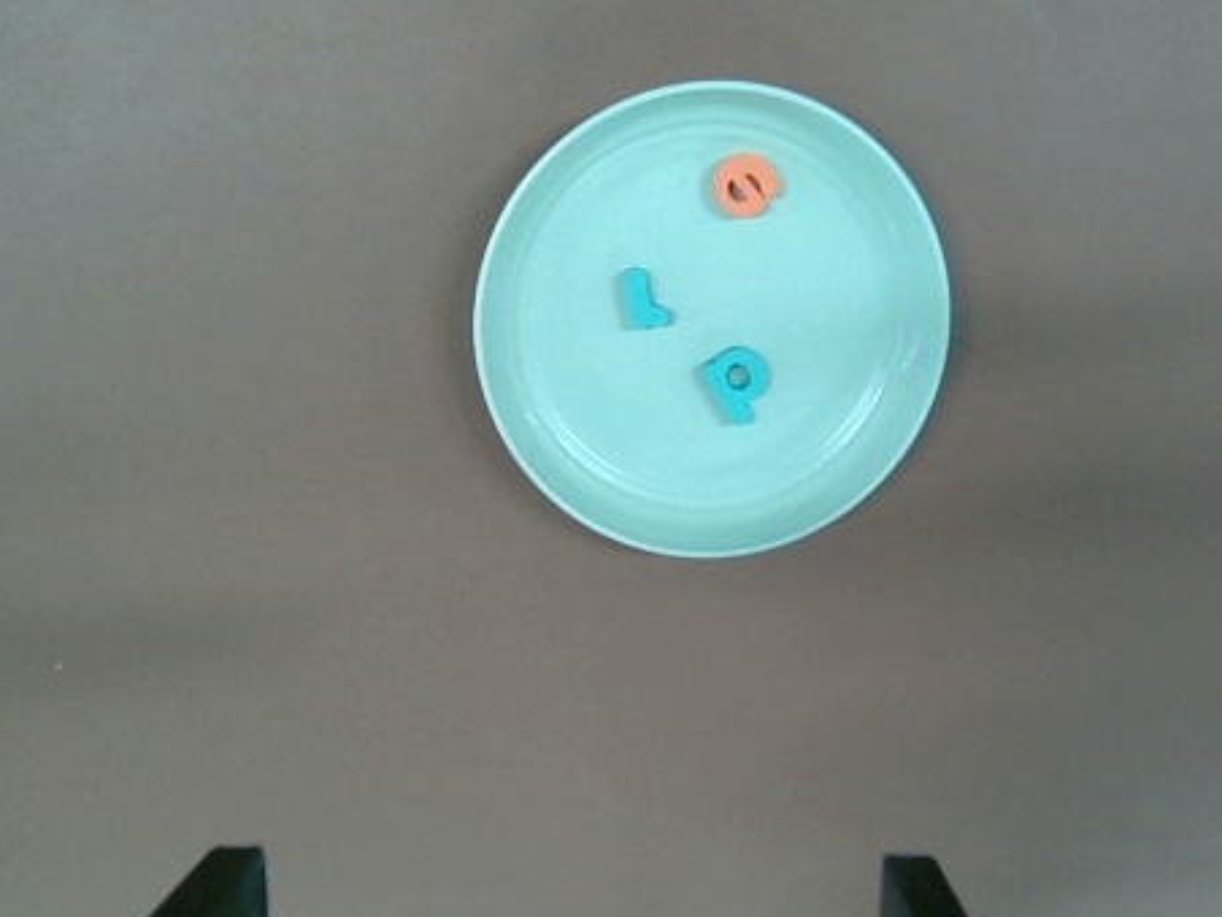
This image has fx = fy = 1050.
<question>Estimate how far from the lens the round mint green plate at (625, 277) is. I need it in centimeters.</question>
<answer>about 44.1 centimeters</answer>
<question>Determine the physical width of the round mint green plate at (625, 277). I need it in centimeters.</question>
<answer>about 19.7 centimeters</answer>
